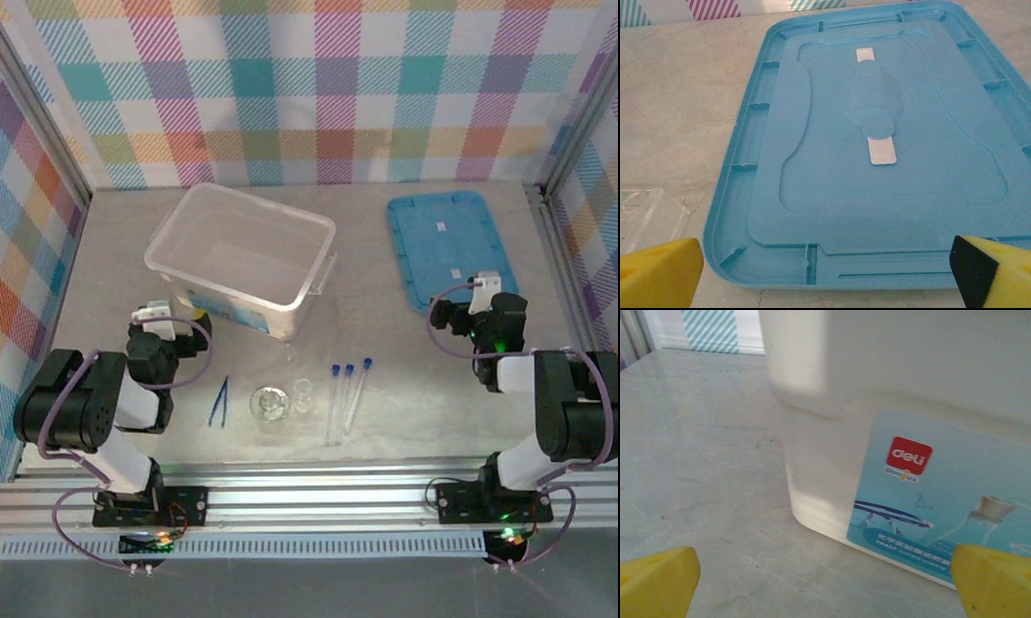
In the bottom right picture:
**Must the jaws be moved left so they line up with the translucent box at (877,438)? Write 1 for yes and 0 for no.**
0

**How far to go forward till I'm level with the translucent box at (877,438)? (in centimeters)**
2.6 cm

